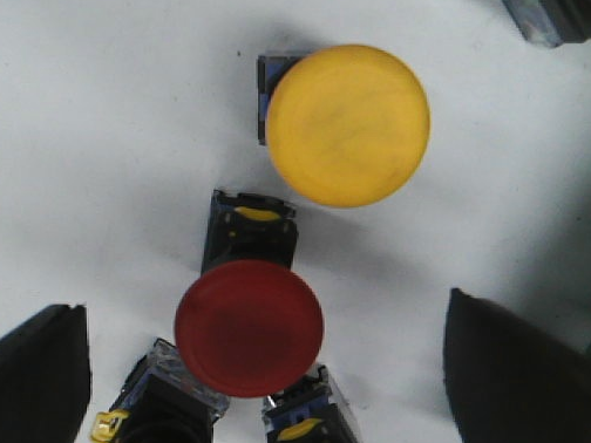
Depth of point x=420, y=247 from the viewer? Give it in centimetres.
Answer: 22.5 centimetres
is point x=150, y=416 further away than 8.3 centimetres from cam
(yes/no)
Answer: Yes
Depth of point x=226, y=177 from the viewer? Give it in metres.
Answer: 0.209 metres
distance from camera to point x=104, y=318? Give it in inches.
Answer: 8.7 inches
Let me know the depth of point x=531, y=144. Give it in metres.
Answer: 0.216 metres
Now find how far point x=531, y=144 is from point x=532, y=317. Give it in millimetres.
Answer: 71 millimetres
